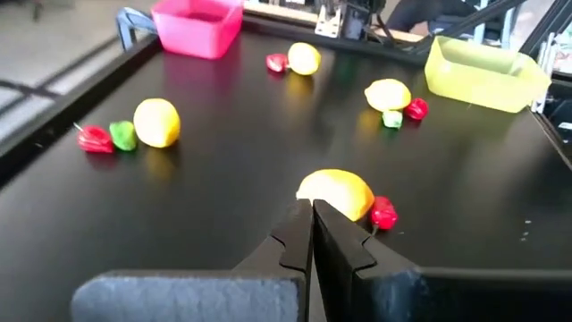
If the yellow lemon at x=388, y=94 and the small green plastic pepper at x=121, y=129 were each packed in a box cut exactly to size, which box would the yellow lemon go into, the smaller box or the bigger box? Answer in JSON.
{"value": "the bigger box"}

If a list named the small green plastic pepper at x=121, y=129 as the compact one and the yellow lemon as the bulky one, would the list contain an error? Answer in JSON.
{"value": "no"}

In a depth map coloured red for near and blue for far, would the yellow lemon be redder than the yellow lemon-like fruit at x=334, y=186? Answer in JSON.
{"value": "no"}

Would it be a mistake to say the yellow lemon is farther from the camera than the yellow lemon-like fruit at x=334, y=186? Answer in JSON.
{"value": "no"}

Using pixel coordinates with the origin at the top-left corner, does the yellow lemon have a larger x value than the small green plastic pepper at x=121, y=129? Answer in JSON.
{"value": "yes"}

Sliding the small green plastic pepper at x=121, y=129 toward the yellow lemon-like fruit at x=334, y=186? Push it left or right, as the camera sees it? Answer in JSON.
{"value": "right"}

